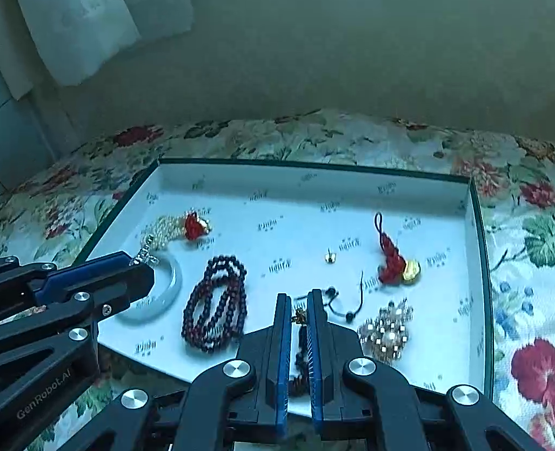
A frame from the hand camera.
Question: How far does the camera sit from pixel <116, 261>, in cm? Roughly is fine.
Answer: 16 centimeters

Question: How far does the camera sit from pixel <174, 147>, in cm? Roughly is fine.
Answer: 48 centimeters

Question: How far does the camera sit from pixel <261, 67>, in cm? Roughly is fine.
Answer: 48 centimeters

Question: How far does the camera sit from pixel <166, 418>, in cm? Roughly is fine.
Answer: 7 centimeters

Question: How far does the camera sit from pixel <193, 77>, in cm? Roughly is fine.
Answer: 52 centimeters

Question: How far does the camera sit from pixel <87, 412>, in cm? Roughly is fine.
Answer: 20 centimeters

